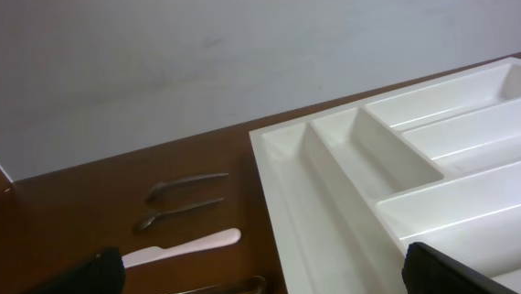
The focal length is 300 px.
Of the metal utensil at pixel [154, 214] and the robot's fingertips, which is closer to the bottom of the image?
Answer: The robot's fingertips
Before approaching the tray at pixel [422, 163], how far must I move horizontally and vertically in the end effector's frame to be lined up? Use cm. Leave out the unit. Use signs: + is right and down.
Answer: (16.3, 7.2)
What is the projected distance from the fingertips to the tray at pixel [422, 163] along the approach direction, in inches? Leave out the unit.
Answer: 8.0
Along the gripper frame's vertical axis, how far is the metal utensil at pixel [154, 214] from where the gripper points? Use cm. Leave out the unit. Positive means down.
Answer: 18.6
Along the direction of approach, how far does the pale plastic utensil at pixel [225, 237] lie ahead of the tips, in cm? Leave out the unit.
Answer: 19.5
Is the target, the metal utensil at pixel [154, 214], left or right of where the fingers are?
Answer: left
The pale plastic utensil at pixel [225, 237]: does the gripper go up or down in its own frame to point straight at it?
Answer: down
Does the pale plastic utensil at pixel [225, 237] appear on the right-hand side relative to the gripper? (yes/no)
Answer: No
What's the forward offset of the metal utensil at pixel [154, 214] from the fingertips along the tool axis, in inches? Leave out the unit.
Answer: 10.4
